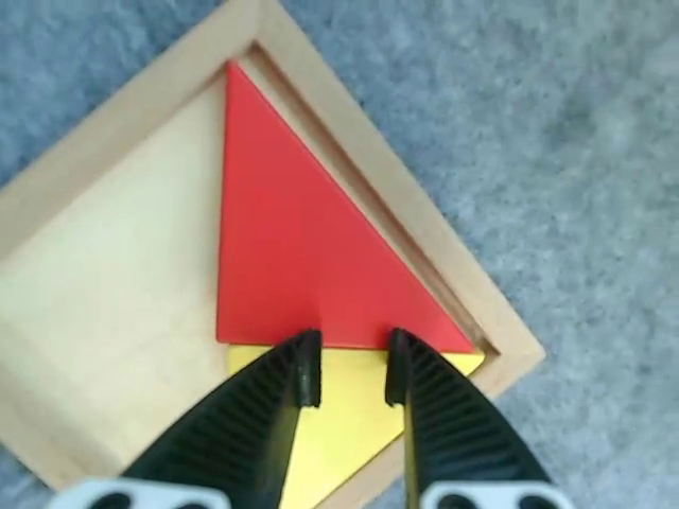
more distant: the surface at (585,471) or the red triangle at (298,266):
the surface at (585,471)
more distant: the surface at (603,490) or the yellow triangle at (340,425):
the surface at (603,490)
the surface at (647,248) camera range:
5.4 in
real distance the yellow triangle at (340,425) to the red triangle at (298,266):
1.7 in
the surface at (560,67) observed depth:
5.0 in
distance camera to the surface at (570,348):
5.5 in
